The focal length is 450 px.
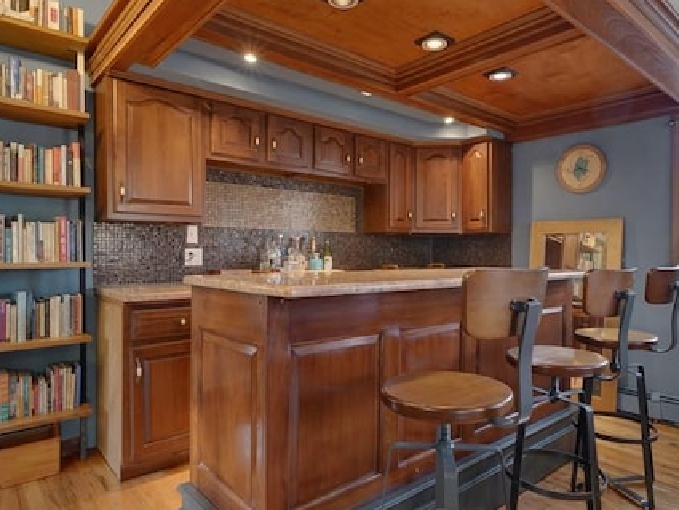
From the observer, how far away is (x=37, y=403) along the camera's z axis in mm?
2540

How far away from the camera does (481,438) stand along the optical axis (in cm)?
208

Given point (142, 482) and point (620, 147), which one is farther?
point (620, 147)

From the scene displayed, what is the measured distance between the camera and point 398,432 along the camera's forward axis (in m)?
1.76

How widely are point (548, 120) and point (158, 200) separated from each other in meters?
3.26

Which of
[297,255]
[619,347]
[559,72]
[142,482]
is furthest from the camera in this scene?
[297,255]

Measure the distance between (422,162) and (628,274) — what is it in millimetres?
2697

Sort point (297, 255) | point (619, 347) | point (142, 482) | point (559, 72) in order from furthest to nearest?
1. point (297, 255)
2. point (559, 72)
3. point (142, 482)
4. point (619, 347)

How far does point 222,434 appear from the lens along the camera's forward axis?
1.67 metres

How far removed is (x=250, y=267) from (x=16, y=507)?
6.38 feet

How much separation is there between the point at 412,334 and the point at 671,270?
1.35 meters

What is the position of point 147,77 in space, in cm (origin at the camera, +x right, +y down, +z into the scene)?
(-113, -106, 279)

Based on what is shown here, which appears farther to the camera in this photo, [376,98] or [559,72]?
[376,98]

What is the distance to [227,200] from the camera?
11.6ft

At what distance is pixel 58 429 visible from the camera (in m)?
2.65

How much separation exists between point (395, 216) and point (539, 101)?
1557 millimetres

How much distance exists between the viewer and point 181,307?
8.45 ft

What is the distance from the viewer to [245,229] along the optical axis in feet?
12.0

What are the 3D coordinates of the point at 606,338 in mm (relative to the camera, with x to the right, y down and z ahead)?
(1342, 416, 2170)

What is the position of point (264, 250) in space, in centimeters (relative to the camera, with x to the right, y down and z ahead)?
(-59, -4, 373)

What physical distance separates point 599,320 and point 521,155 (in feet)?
5.54

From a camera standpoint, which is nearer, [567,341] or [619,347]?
[619,347]

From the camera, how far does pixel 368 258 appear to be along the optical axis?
178 inches
